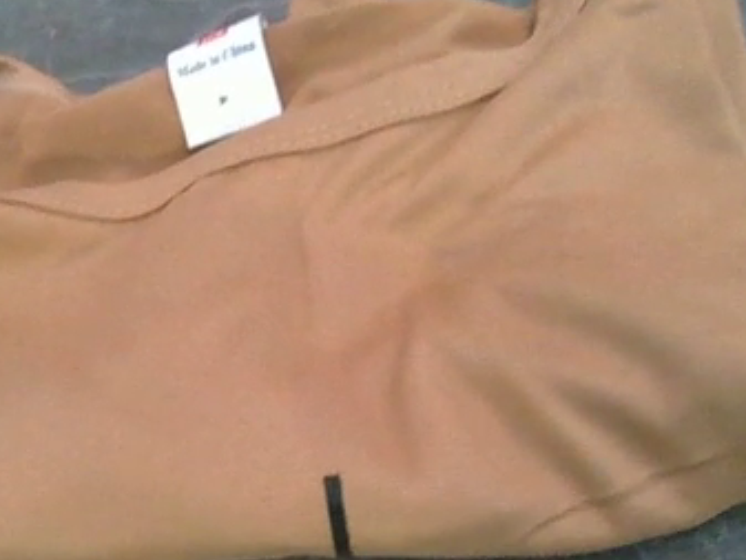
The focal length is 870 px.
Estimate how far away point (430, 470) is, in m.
0.15
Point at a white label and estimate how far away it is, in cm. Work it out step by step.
Location: (220, 74)
Endpoints: (176, 97), (269, 67)
Apparent size = sqrt((269 - 176)**2 + (97 - 67)**2) = 98 px
Physical size ~ 2.4 cm
Distance = focal length * physical size / apparent size = 870 * 2.4 / 98 = 21.3 cm
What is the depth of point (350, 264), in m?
0.18
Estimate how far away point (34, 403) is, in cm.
18.2
